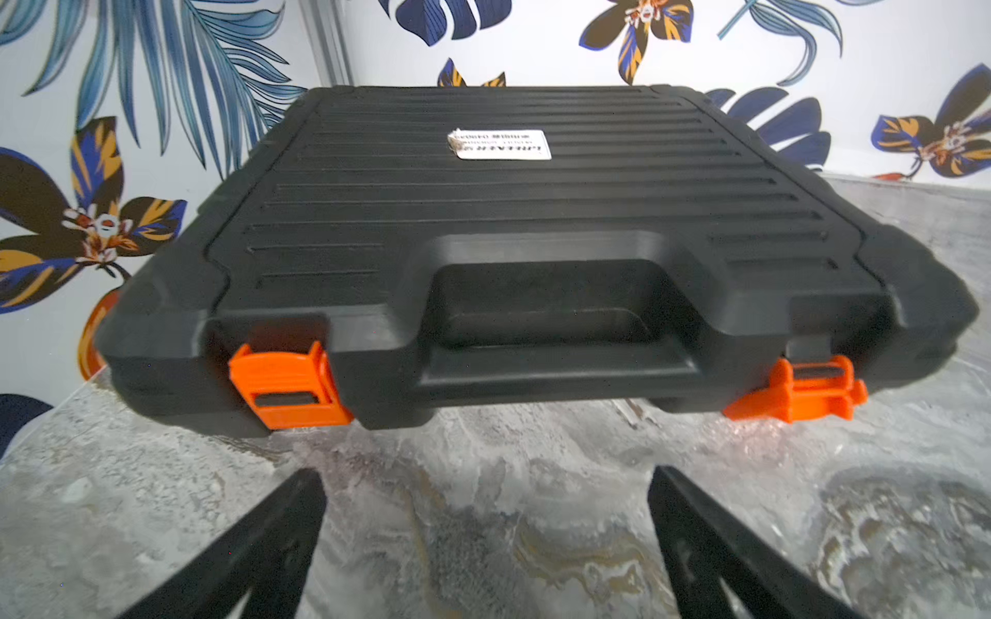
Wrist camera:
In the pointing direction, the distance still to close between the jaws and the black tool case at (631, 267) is 4in.
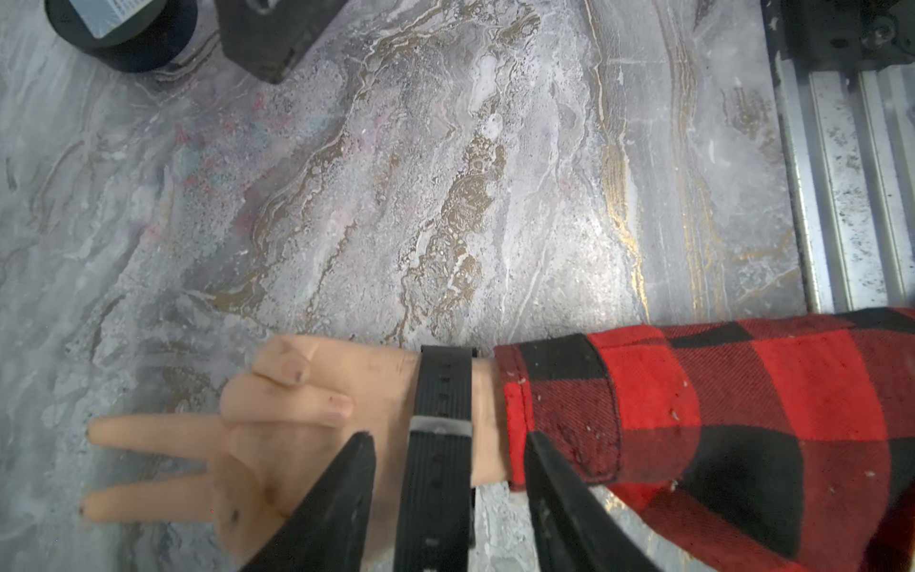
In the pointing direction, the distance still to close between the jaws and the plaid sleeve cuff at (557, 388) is 1in.
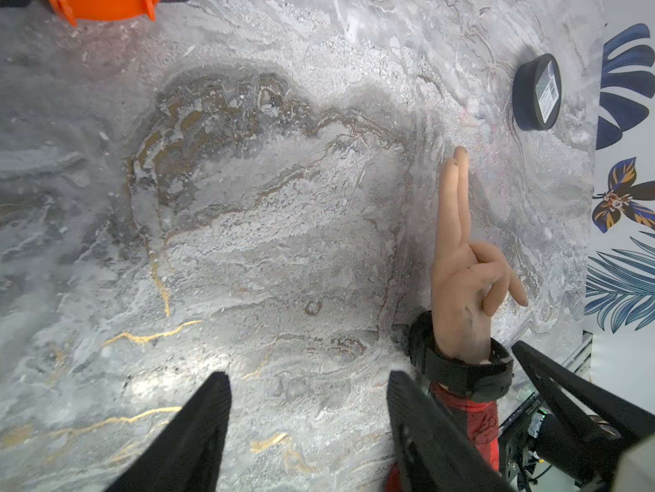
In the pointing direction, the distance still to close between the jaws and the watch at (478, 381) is 3in.
